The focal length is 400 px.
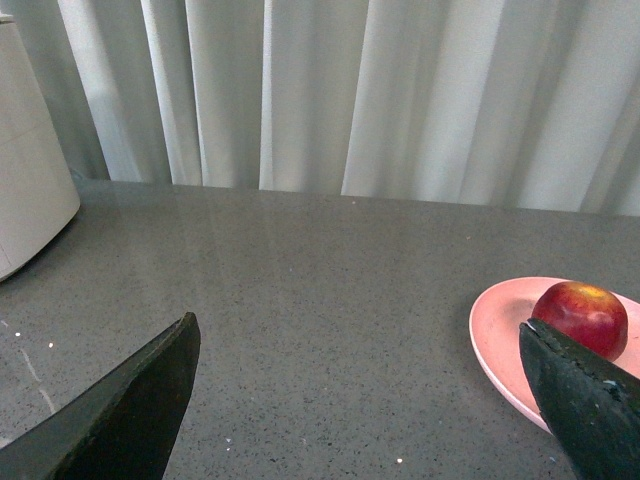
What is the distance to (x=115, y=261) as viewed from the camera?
0.556 meters

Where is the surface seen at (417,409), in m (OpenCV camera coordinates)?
(0.087, 0.145, 0.353)

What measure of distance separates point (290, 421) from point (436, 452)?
12.3cm

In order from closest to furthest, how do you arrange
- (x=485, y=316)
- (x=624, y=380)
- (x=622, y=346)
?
(x=624, y=380) < (x=622, y=346) < (x=485, y=316)

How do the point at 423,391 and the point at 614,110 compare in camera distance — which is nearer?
the point at 423,391

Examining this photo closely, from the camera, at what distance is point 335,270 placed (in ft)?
1.750

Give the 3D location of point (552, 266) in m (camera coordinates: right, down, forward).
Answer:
(0.319, 0.028, 0.543)

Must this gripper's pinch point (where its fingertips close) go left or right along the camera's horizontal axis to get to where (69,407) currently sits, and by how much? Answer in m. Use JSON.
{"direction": "left", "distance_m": 0.052}

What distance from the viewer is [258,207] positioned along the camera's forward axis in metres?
0.699

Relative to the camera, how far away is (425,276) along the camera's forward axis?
0.522 meters

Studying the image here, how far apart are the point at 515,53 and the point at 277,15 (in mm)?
347

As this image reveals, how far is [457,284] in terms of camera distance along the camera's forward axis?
50.8cm

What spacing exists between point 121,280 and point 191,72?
36.1cm

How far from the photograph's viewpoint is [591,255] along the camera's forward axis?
56.4 cm

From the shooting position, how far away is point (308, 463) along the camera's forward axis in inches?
12.26

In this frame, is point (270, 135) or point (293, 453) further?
point (270, 135)

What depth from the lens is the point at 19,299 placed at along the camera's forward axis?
0.486 meters

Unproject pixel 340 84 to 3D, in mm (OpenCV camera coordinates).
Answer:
(34, -261, 643)

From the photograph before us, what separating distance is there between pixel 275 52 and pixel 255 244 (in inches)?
11.28

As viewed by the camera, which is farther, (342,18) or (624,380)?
(342,18)

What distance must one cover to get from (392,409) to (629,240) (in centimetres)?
49.8

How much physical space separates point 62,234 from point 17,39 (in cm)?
27.2

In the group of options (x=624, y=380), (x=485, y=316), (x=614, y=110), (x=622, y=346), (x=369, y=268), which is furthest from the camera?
(x=614, y=110)

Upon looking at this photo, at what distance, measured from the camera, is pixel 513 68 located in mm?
583

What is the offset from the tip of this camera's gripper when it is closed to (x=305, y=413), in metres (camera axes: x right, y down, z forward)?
(-0.021, 0.126, 0.248)

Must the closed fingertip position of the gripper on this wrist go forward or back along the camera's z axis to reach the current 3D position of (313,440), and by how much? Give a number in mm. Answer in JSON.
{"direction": "forward", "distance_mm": 226}

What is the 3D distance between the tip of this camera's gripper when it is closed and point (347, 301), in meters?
0.380
